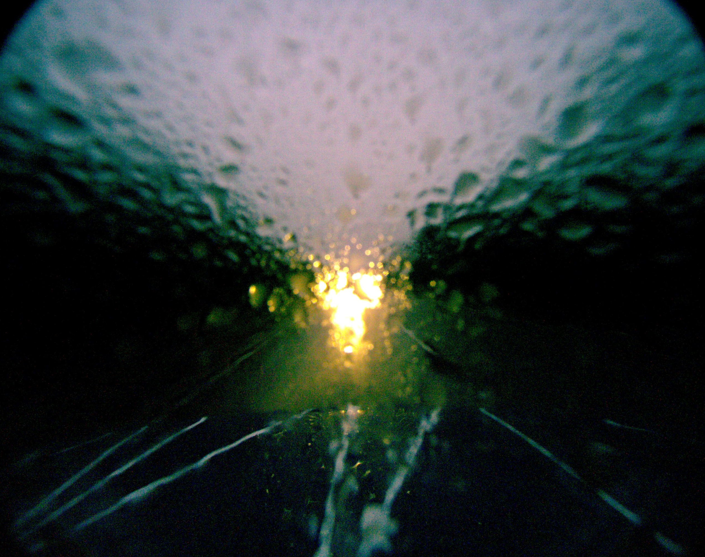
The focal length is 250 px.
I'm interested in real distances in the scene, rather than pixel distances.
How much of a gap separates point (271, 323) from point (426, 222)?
29.3m

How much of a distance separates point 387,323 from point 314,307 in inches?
320

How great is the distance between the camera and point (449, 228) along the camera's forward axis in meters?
29.5

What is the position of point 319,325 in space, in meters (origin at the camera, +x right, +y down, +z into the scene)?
(-1.22, 1.74, 9.28)

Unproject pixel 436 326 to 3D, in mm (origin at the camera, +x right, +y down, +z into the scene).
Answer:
(2867, 1636, 8506)

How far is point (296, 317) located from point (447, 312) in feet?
23.3

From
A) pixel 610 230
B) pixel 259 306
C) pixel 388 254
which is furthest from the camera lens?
pixel 388 254

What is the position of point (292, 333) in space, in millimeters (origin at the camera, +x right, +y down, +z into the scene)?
(-1966, 1802, 8155)

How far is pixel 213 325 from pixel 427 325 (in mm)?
10653

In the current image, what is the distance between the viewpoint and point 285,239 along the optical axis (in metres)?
47.0

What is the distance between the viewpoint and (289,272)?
3170cm

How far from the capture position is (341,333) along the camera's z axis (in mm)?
7841

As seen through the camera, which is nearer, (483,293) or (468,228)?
(483,293)

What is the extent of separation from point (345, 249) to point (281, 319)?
9233 mm

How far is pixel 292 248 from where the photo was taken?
4573 centimetres

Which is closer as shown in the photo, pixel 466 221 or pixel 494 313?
pixel 494 313

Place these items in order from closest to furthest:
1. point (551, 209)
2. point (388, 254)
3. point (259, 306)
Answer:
point (551, 209) → point (259, 306) → point (388, 254)

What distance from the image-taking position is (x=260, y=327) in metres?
9.04

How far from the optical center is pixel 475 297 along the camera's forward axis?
696 inches

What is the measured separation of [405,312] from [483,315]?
3466 mm

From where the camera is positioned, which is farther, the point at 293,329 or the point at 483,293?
the point at 483,293

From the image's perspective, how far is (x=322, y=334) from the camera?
7.71m

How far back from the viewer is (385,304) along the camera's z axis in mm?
16163
